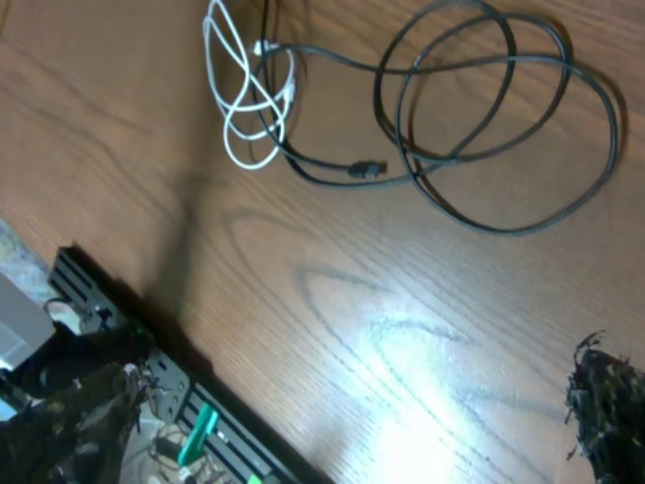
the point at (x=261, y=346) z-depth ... 0.47 m.
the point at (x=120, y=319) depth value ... 0.54 m.
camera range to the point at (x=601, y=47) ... 0.31 m.
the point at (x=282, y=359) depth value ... 0.46 m.
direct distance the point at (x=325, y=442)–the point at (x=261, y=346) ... 0.12 m.
